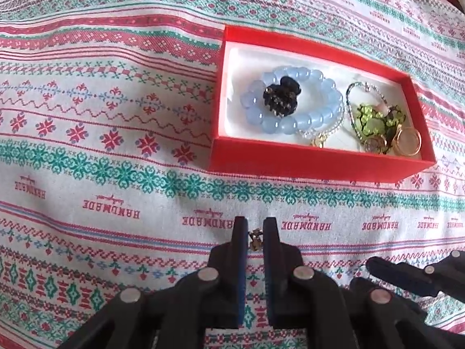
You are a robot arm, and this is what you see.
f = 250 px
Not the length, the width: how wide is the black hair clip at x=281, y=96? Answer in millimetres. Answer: 26 mm
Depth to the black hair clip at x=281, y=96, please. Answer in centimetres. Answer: 15.7 cm
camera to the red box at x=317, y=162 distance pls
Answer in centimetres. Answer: 16.0 cm
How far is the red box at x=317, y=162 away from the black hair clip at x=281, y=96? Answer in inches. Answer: 1.9 in
